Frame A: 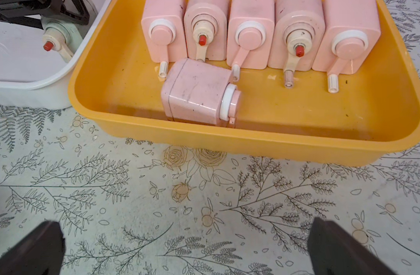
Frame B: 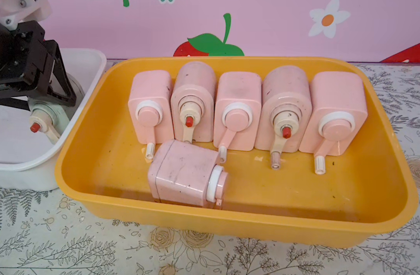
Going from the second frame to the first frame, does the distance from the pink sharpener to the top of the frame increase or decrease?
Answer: decrease
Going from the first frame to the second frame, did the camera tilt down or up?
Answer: up
